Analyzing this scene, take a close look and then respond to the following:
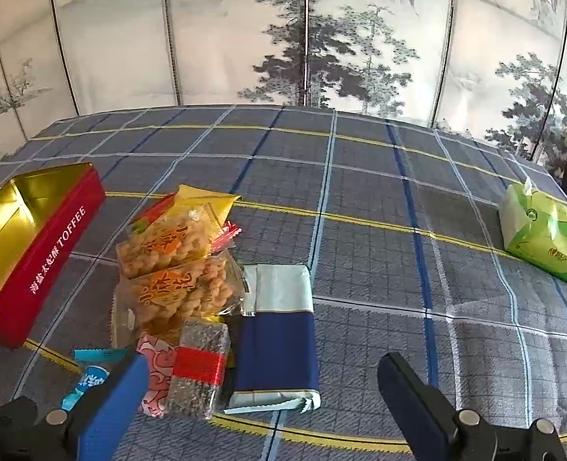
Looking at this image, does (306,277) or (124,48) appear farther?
(124,48)

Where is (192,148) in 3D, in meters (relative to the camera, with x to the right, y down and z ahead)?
(-0.135, -0.127, 0.437)

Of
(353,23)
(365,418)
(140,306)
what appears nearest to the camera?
(365,418)

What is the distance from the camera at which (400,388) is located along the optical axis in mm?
81

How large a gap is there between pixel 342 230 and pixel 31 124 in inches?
65.51

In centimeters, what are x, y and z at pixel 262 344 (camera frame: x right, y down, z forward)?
(-1.3, 7.3, 18.7)

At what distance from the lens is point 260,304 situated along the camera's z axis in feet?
0.692

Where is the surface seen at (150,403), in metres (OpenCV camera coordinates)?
(-0.078, 0.101, 0.146)

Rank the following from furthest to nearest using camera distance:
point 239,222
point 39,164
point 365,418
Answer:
point 39,164, point 239,222, point 365,418

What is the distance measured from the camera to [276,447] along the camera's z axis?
14.9cm

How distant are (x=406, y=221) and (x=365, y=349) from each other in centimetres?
16.9

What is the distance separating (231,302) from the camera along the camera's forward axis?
0.640 ft

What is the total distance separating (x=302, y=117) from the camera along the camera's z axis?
0.541 m

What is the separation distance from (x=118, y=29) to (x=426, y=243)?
122.5 cm

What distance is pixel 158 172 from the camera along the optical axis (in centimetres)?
38.6

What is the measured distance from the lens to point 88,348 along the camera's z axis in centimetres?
18.9

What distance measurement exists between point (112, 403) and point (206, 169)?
1.146 ft

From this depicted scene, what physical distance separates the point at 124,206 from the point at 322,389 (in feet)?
0.966

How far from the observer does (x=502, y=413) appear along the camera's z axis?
0.153 meters

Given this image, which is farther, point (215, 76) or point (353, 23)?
point (215, 76)

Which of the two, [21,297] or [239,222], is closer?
[21,297]

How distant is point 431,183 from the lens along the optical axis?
384 mm
